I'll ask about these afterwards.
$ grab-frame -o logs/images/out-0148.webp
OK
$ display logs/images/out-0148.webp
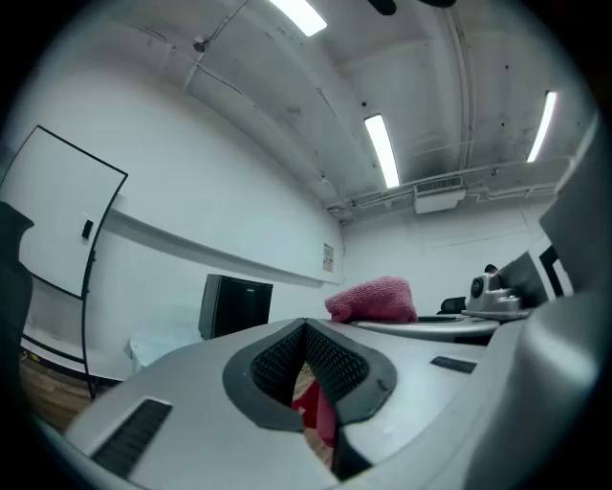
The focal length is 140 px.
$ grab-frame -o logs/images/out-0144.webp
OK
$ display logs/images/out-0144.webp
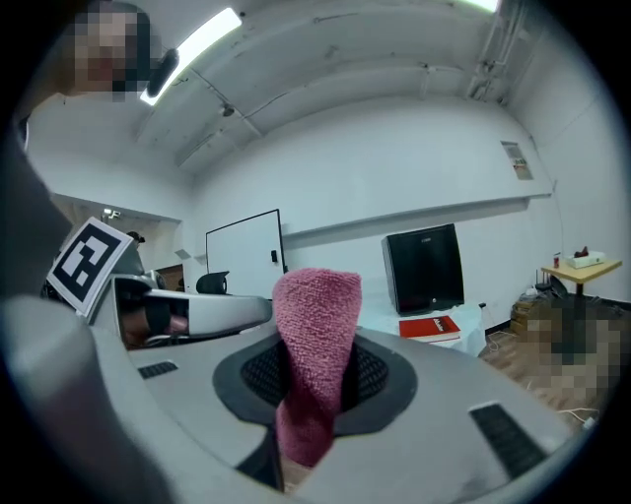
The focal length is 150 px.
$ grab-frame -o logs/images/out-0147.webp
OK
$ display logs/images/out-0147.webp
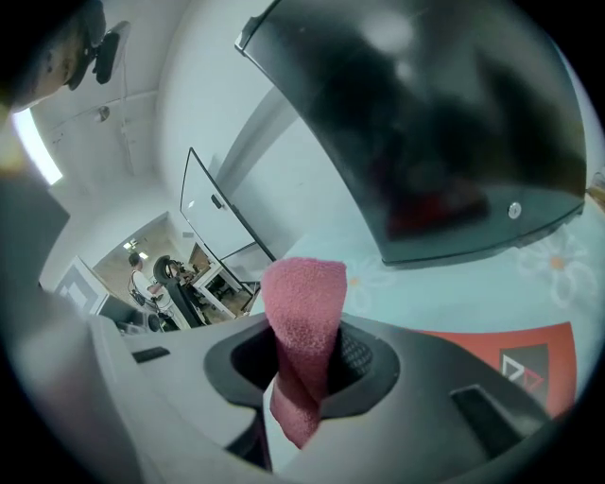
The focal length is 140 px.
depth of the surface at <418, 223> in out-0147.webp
I'd estimate 0.5 ft.
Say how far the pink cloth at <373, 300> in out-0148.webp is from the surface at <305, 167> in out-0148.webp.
roughly 7.8 ft
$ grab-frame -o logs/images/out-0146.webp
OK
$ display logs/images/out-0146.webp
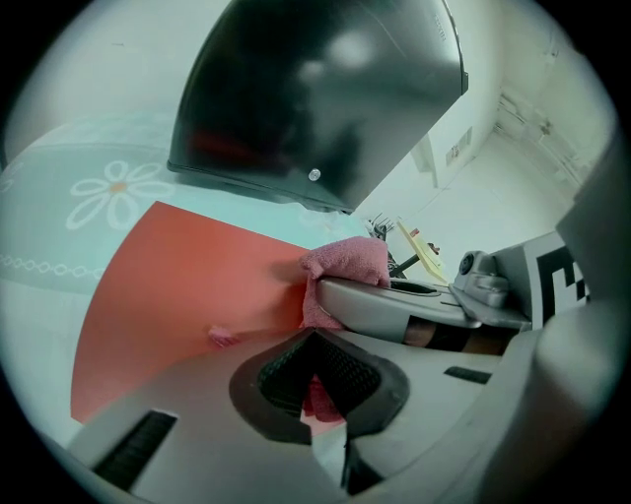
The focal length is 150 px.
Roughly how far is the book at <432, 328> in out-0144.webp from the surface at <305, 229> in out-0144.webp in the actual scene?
Approximately 4.1 ft.
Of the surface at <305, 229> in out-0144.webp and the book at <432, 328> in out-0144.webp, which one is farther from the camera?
The surface at <305, 229> in out-0144.webp is further away.
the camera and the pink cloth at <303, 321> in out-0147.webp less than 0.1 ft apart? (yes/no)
no
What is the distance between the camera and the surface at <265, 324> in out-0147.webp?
Around 0.2 ft.
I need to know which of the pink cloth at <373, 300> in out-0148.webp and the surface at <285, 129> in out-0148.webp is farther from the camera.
Looks like the surface at <285, 129> in out-0148.webp.
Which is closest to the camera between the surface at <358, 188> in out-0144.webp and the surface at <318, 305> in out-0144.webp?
Going with the surface at <318, 305> in out-0144.webp.
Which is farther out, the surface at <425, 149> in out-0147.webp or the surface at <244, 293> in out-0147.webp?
Looks like the surface at <244, 293> in out-0147.webp.
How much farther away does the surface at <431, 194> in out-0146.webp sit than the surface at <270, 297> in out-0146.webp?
Looks like 5.8 ft.
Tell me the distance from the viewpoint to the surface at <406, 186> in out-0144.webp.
Looks like 3.8 ft.
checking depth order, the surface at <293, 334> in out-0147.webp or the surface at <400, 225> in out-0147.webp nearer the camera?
That would be the surface at <293, 334> in out-0147.webp.
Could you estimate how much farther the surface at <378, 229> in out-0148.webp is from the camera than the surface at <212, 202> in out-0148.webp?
About 6.0 ft further away.
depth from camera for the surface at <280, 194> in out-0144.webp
The surface at <280, 194> in out-0144.webp sits about 5.1 ft away.
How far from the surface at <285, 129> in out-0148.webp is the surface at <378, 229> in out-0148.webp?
8.6 ft or so.
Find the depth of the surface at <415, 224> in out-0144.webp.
The surface at <415, 224> in out-0144.webp sits about 4.1 ft away.
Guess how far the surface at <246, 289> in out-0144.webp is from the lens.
Close to 4.7 ft.
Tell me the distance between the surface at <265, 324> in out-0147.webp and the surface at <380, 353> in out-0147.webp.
Around 0.2 ft.
